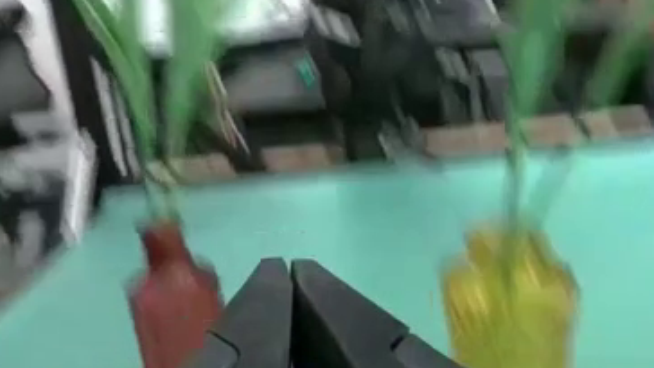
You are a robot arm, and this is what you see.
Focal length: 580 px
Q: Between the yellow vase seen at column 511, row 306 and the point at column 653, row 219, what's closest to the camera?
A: the yellow vase seen at column 511, row 306
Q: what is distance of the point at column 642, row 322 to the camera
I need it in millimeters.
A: 432 millimeters
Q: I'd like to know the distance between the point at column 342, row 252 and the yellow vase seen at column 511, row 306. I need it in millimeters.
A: 256 millimeters
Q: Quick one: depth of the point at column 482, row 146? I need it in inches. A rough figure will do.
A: 33 inches
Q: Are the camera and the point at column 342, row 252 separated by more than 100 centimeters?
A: no
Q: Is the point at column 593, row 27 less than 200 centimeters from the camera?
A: yes
